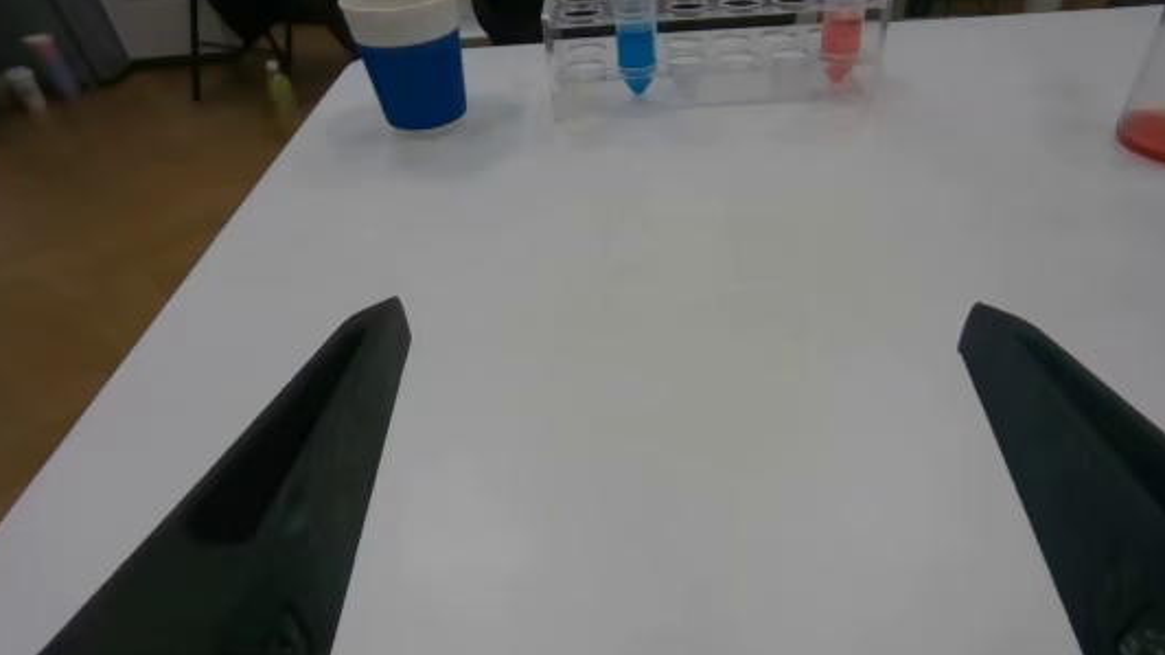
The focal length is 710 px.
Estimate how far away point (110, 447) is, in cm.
30.2
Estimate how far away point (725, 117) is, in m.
0.50
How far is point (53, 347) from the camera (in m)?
1.50
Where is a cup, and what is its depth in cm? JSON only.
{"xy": [401, 12], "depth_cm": 43.8}
